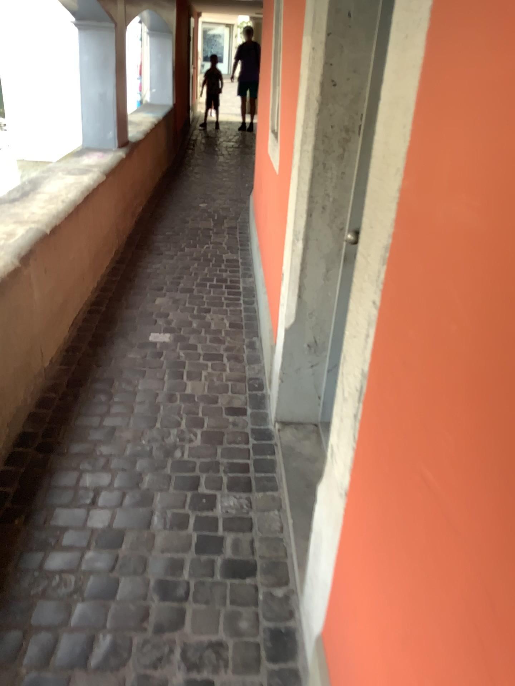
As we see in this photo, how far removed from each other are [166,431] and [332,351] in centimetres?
75

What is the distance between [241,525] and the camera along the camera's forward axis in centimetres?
191

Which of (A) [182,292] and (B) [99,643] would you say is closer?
(B) [99,643]

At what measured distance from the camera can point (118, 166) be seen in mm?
4023

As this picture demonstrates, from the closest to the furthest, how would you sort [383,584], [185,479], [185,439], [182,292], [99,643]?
[383,584] → [99,643] → [185,479] → [185,439] → [182,292]

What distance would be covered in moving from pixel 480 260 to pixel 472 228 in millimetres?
44

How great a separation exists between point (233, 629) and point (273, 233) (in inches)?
76.6

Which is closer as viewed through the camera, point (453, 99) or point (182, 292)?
point (453, 99)

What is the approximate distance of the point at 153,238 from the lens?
175 inches

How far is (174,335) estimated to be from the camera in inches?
120

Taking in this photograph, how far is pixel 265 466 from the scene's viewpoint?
2.18 m

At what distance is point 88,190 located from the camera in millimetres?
3232

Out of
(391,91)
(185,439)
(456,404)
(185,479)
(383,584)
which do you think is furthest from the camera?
(185,439)

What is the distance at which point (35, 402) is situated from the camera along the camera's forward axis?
2402mm

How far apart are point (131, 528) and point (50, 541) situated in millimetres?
249

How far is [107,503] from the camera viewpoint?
1.95 meters

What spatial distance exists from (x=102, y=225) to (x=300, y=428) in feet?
6.54

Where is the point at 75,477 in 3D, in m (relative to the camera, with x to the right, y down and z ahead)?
(-0.66, 0.51, 2.06)

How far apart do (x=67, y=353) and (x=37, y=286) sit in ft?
1.64

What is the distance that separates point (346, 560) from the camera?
1.09 m

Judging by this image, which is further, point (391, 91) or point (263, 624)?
point (263, 624)

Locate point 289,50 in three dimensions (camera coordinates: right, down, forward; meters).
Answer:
(0.19, -1.59, 3.17)

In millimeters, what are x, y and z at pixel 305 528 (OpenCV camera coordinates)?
(163, 635, 1872)
